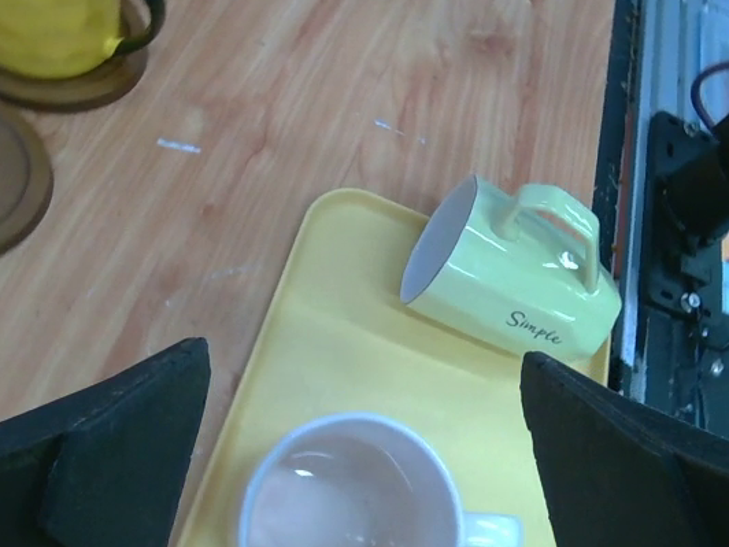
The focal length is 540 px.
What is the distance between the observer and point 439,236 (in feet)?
1.03

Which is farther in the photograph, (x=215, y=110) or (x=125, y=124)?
(x=215, y=110)

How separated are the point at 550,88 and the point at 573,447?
1.379 feet

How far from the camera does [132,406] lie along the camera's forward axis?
99 mm

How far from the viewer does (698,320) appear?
40.0cm

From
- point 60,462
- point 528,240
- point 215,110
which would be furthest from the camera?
point 215,110

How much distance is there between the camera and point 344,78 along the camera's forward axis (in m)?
0.40

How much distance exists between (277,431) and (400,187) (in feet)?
0.61

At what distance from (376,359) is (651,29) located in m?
0.47

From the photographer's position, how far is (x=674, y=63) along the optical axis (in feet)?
1.75

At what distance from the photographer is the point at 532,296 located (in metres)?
0.28

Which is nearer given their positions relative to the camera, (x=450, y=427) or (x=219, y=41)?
(x=450, y=427)

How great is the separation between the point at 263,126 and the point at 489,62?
0.21 metres

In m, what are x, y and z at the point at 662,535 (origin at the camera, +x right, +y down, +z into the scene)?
(0.043, 0.038, 0.075)

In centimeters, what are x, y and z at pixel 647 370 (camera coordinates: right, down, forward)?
(20.3, 7.0, 37.8)

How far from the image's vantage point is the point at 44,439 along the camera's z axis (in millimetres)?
76

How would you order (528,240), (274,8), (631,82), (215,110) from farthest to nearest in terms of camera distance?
1. (631,82)
2. (274,8)
3. (215,110)
4. (528,240)

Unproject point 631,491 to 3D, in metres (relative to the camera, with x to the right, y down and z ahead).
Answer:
(0.043, 0.035, 0.084)

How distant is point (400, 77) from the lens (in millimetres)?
416

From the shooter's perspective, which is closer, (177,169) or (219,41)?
(177,169)

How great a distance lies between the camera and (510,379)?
340 millimetres

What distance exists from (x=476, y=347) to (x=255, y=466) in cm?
15.4

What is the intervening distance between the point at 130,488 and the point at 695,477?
93 millimetres
